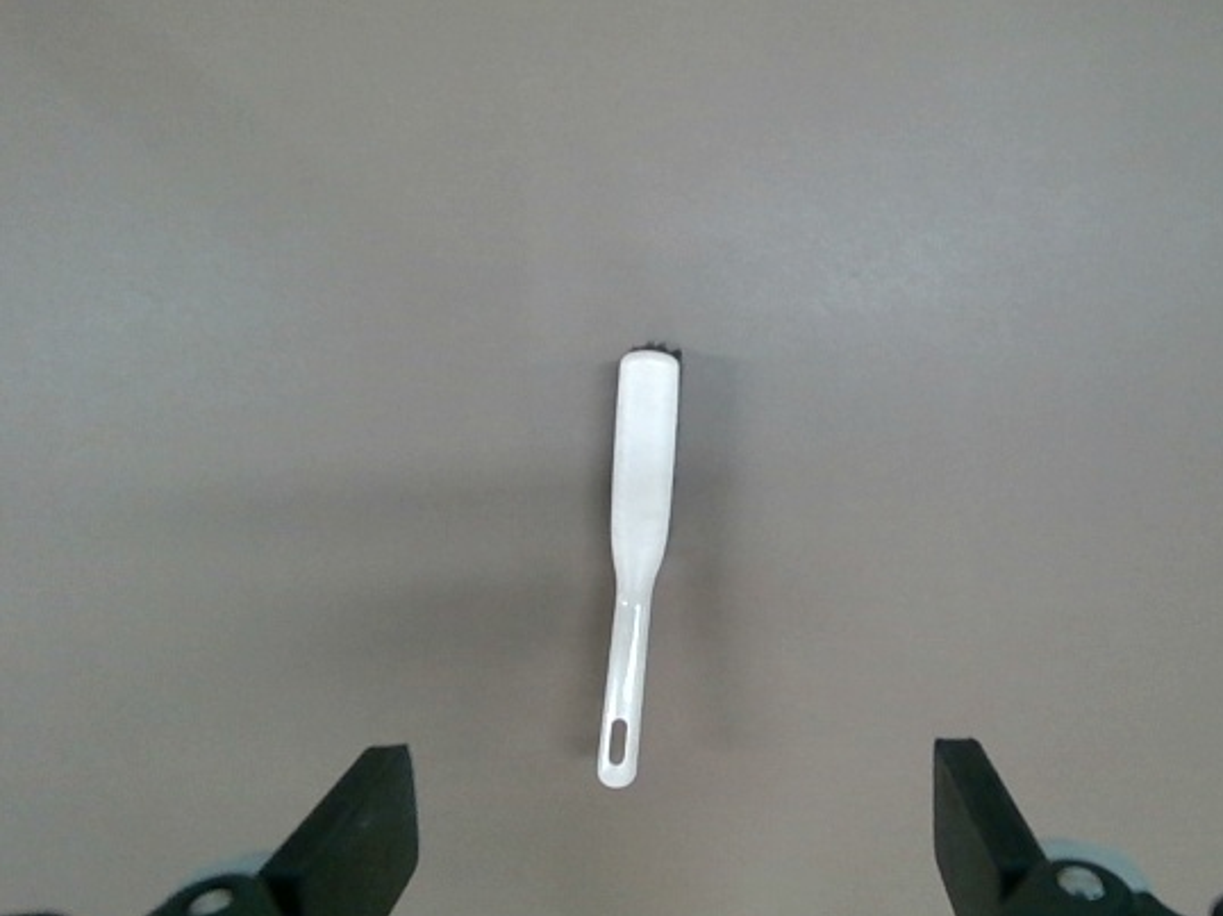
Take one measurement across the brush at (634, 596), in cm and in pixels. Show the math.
Actual span: about 27.3 cm
Endpoints: (621, 788), (651, 350)
Apparent span = sqrt((651 - 621)^2 + (788 - 350)^2) = 439 px
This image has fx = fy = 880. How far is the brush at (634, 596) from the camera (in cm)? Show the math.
Distance = focal length * actual span / apparent span = 880 * 27.3 / 439 = 54.7 cm
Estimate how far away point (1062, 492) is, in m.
0.61
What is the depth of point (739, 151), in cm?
58.3
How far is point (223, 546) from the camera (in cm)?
61.4
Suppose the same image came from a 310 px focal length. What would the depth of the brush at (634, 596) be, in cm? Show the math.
Distance = focal length * actual span / apparent span = 310 * 27.3 / 439 = 19.3 cm
